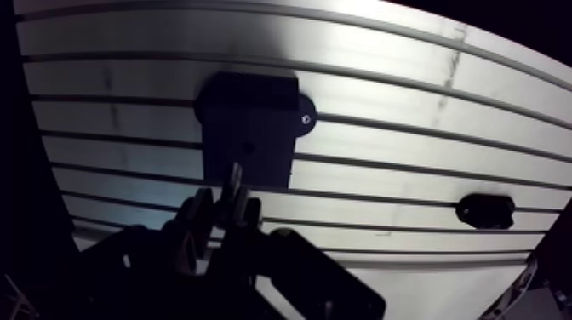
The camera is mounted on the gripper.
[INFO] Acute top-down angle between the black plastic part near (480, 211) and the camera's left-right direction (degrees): 1
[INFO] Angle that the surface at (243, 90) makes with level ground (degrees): 89
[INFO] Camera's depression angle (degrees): 55
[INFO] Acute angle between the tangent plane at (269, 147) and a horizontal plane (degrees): 2
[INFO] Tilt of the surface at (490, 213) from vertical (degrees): 33
